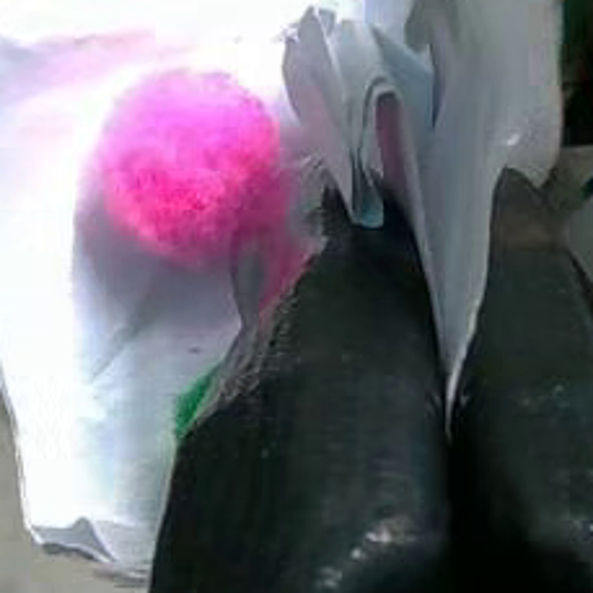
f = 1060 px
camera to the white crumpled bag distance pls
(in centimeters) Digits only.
12.2
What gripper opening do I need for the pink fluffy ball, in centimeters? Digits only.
2.2
